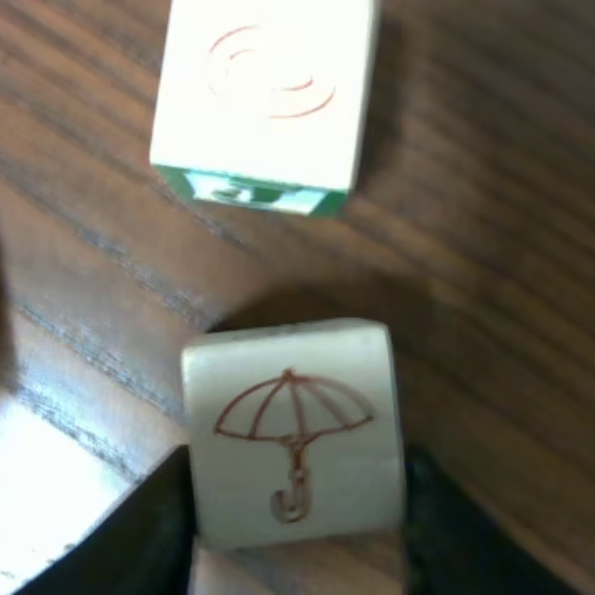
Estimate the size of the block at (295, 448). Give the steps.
Real span ≈ 3.3 cm
Edge pixels: (282, 327), (306, 538)
Span in the image = √((306 - 282)² + (538 - 327)²) = 212 px
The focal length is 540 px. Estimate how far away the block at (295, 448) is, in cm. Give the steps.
Distance from the camera = focal length · real span / span in the image = 540 · 3.3 / 212 = 8.4 cm
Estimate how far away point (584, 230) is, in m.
0.11
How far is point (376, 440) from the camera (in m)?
0.08
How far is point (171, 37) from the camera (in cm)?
7.7
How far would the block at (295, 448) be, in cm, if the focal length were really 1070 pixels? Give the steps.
Distance from the camera = focal length · real span / span in the image = 1070 · 3.3 / 212 = 16.7 cm
